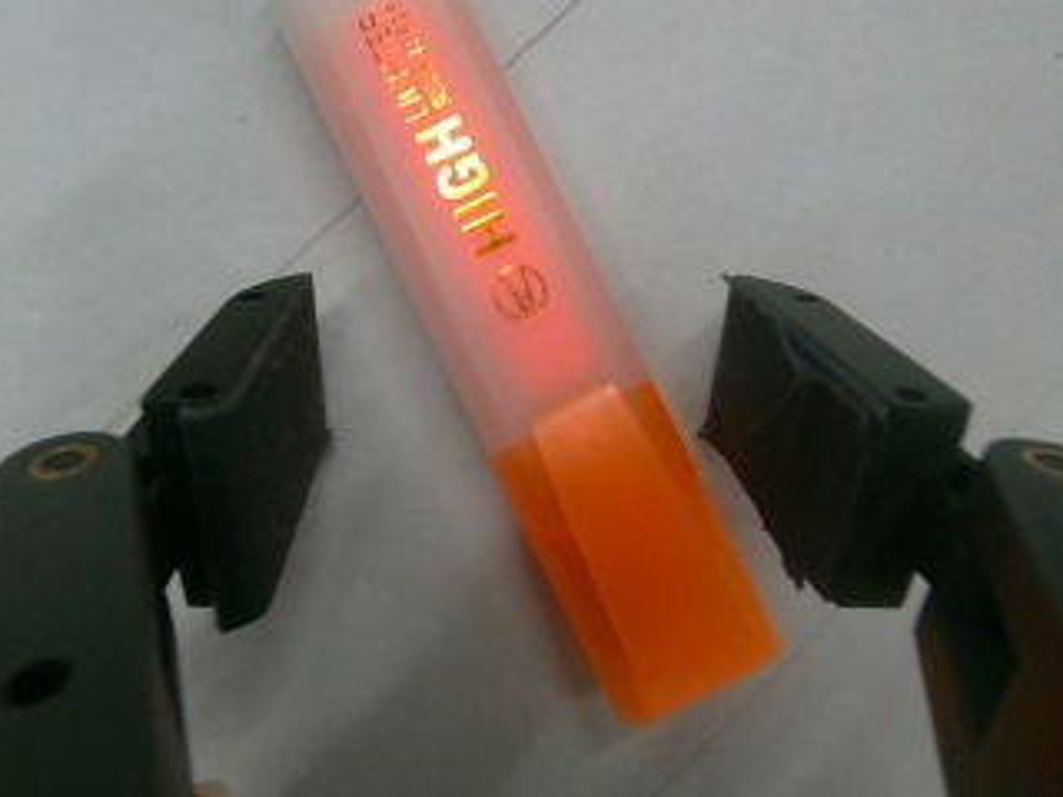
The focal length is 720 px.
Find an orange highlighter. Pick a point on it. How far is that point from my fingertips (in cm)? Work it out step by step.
Where the fingertips would meet: pixel (503, 367), depth ≈ 10.8 cm
Orange highlighter: pixel (639, 562), depth ≈ 9.0 cm
Ahead = object depth - fingertip depth = 9.0 - 10.8 = -1.8 cm
Right of the fingertips ≈ 1.6 cm
Down from the fingertips ≈ 2.5 cm
Distance = √(ahead² + right² + down²) = √((-1.8)² + 1.6² + 2.5²) = 3.5 cm
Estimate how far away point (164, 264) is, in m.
0.107
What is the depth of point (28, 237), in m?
0.107
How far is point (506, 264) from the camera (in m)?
0.093
